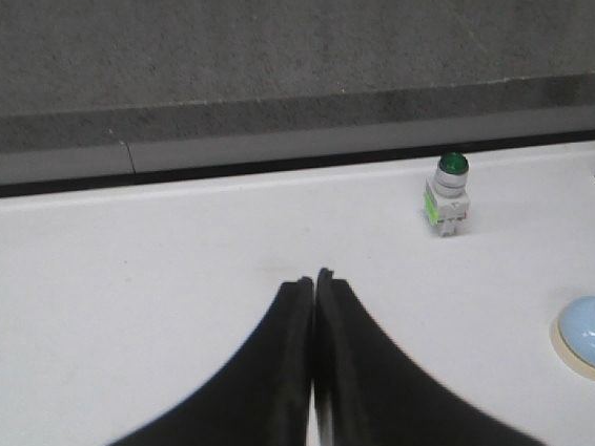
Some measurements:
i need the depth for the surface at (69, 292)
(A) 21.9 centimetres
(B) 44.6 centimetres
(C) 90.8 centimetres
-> B
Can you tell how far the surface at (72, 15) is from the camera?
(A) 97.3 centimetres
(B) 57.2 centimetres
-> B
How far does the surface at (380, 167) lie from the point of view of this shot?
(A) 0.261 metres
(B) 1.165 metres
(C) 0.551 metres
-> C
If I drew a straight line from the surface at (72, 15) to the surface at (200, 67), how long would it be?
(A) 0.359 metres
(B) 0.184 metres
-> B
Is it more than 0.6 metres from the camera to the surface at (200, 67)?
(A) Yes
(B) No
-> B
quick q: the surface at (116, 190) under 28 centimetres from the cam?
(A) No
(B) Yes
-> A
